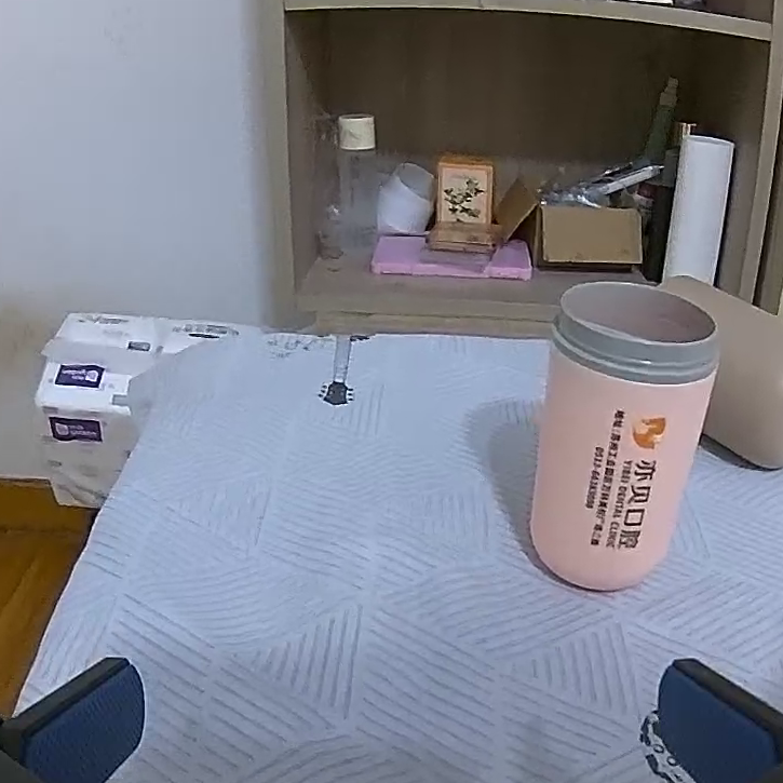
Planning a pinch grasp: is the pink cup narrower than the 6 inches finger gap?
A) Yes B) No
A)
Figure out the length of the pink cup.
A) 2.3 inches B) 4.8 inches C) 10.0 inches D) 1.1 inches
B)
Say the depth of the pink cup.
A) 77.4 inches B) 39.3 inches C) 10.1 inches D) 19.9 inches
C)
